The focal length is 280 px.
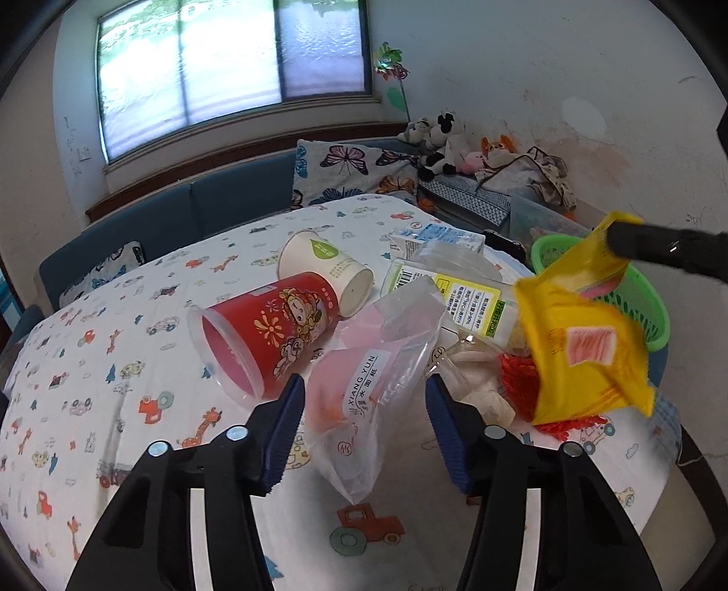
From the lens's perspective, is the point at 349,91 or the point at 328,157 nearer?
the point at 328,157

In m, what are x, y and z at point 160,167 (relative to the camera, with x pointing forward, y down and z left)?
(1.321, -0.940, 1.344)

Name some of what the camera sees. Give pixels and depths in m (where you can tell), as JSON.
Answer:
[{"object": "clear plastic bag", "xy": [364, 387]}, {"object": "green basket", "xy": [646, 314]}, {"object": "yellow-green label", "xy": [460, 300], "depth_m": 0.195}]

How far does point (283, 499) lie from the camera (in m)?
0.148

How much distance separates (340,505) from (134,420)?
0.211 m

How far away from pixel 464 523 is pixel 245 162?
4.627ft

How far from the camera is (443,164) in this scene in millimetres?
1172

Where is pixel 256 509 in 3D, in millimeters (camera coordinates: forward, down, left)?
(140, 132, 71)

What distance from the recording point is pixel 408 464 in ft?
0.542

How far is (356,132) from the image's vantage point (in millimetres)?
1420

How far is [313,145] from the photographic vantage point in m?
1.075

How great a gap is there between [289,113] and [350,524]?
2.081 m

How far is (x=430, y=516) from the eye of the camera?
135 millimetres

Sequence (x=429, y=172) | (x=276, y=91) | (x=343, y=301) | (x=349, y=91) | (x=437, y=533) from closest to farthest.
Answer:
(x=437, y=533)
(x=343, y=301)
(x=429, y=172)
(x=276, y=91)
(x=349, y=91)

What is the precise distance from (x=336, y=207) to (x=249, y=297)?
404mm

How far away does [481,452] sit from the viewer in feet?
0.224

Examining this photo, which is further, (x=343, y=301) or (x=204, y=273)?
(x=204, y=273)

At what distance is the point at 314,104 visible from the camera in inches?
61.30
